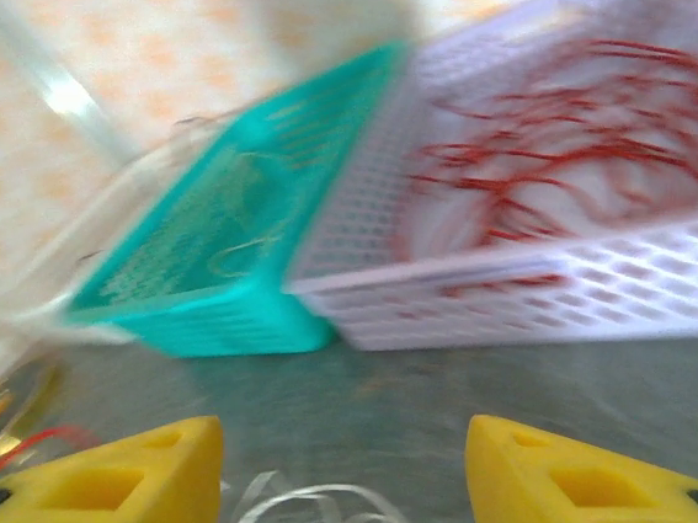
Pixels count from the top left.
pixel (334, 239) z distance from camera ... 33.7 cm
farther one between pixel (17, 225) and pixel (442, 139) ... pixel (17, 225)
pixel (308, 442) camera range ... 30.7 cm
